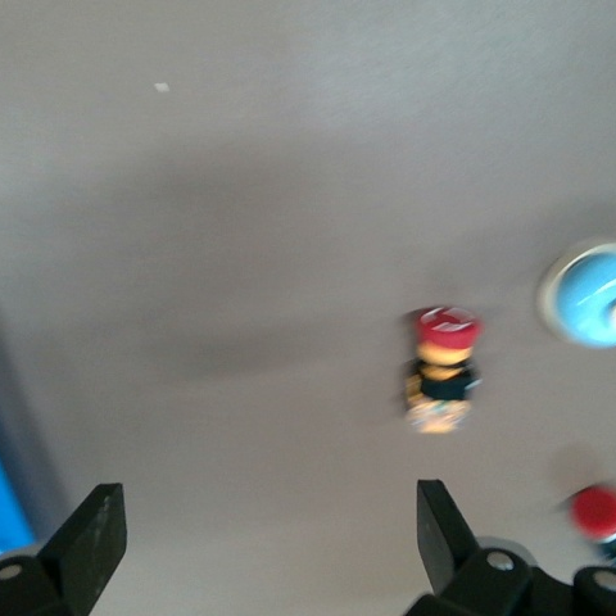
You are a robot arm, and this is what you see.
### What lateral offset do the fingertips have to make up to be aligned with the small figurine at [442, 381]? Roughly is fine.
4 in to the right

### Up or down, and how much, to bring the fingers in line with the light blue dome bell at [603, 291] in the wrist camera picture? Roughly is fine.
2 in up

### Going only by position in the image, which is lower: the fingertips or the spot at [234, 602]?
the spot at [234, 602]

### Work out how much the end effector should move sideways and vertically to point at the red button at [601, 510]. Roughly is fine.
9 in to the right; 4 in down

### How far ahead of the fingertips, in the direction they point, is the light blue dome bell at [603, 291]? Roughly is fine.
5 in

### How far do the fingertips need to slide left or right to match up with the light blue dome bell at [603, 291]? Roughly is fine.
7 in to the right

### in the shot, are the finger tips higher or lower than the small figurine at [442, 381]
lower

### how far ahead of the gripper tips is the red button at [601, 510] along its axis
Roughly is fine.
7 in

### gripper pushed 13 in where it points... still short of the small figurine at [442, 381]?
no

